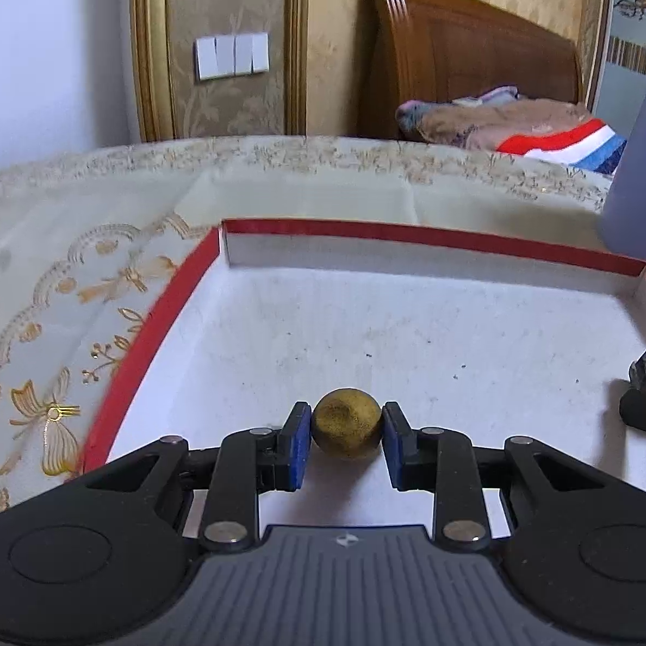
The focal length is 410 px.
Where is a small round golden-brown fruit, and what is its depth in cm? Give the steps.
Pixel: (347, 429)
Endpoints: (345, 457), (348, 388)
Size in pixels = √((348 - 345)² + (457 - 388)²) = 69 px
Physical size ≈ 2.5 cm
Distance = focal length · physical size / size in pixels = 410 · 2.5 / 69 = 14.9 cm
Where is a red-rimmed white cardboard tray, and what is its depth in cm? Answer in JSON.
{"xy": [459, 334], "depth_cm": 22.9}
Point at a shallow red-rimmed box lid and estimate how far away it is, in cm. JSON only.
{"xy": [426, 236], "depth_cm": 25.4}
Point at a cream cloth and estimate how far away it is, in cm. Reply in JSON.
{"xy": [51, 301], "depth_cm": 23.6}
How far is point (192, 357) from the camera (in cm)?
20.5
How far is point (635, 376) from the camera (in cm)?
18.3
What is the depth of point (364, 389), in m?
0.20
